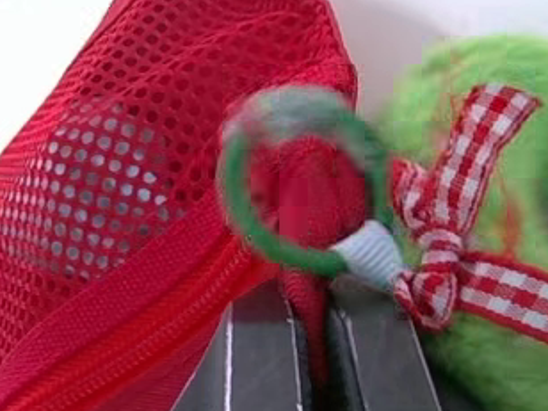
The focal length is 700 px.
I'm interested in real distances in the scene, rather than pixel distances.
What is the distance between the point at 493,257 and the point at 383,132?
0.026 meters

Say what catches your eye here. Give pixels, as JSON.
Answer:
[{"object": "green ring", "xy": [305, 175]}]

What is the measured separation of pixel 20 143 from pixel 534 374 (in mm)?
137

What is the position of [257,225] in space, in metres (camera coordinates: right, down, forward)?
(-0.002, 0.003, 0.089)

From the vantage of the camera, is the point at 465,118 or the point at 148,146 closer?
the point at 465,118

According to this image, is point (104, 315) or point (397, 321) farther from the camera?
point (104, 315)

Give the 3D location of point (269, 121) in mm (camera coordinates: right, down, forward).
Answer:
(-1, -11, 93)

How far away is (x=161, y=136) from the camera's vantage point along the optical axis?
0.139 metres

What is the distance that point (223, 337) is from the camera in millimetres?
71

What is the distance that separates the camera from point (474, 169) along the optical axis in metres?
0.081

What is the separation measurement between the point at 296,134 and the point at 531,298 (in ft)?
0.120

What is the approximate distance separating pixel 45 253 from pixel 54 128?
28mm

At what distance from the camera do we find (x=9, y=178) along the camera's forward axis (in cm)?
16.4

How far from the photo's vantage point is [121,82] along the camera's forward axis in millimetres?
150

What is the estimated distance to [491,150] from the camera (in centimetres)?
8.2

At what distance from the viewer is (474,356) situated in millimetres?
71

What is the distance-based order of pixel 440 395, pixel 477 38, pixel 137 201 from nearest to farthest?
pixel 440 395, pixel 477 38, pixel 137 201

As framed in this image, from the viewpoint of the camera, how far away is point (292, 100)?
0.307 ft
